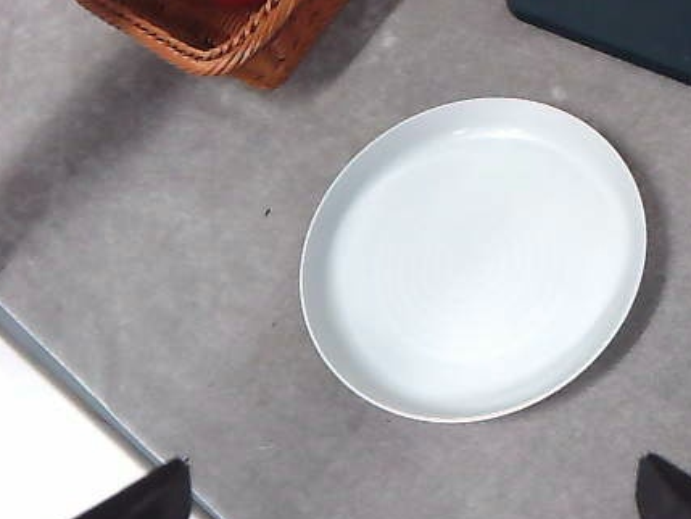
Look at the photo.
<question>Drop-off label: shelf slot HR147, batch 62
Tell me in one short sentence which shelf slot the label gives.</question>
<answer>The label gives shelf slot HR147.</answer>
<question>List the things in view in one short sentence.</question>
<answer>There is a round white plate, part of a brown woven basket with something red in it, the corner of a dark flat object, and dark gripper tips on a grey surface.</answer>
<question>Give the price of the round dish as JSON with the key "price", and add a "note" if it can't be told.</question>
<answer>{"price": null, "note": "The price can't be told from the photo."}</answer>
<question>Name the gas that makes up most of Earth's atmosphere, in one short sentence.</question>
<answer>Nitrogen makes up most of Earth's atmosphere.</answer>
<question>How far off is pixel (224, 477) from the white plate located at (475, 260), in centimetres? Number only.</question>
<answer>18.1</answer>
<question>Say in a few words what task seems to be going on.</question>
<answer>Possibly reaching for a plate</answer>
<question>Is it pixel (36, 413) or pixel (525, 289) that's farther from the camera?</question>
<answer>pixel (36, 413)</answer>
